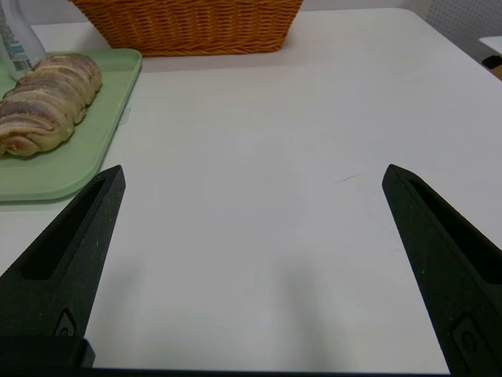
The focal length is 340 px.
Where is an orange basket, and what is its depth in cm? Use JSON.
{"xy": [189, 23], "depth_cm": 42.2}
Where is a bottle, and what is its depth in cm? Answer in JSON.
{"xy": [12, 39], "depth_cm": 37.1}
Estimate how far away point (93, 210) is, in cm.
10.1
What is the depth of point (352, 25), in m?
0.543
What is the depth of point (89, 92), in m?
0.349
